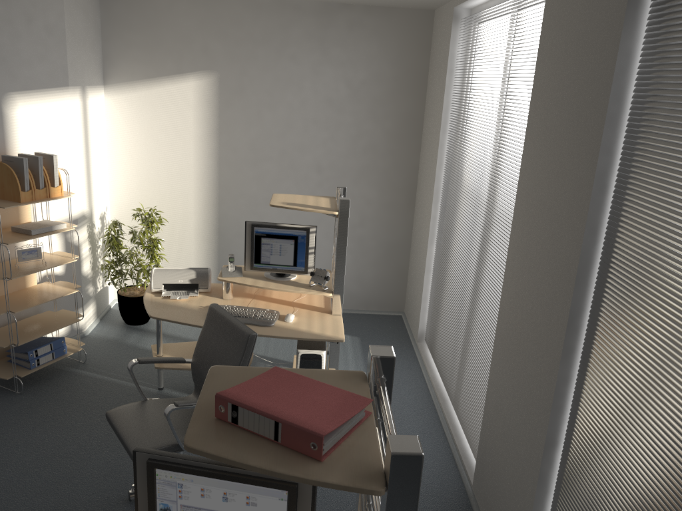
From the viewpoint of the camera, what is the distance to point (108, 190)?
5709 millimetres

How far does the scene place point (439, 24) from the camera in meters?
5.14

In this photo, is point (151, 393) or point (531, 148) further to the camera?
point (151, 393)

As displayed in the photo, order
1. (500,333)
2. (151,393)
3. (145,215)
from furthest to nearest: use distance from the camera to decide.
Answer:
(145,215)
(151,393)
(500,333)

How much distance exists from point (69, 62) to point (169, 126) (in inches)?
43.0

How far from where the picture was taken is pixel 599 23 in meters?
2.23

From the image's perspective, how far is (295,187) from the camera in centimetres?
580

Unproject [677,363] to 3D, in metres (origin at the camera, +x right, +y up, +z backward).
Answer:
(1.01, -0.33, -1.78)

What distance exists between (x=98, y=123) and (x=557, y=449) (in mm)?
4676

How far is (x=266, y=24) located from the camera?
5.36 metres

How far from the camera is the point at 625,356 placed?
6.79 ft

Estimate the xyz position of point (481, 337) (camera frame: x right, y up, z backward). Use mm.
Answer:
(882, -511, -3696)

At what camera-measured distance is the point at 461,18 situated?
4658 millimetres

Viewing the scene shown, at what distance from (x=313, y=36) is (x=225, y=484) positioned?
463cm

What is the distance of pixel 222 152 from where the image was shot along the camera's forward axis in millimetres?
5665

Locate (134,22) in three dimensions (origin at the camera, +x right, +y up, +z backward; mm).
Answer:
(-1857, 2090, -5304)

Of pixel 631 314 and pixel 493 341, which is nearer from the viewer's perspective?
pixel 631 314

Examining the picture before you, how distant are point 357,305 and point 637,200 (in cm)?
429

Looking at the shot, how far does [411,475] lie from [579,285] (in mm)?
1358

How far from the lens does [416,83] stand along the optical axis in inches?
219

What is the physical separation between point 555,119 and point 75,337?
436 cm

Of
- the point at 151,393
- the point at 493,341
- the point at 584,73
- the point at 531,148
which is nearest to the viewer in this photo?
the point at 584,73
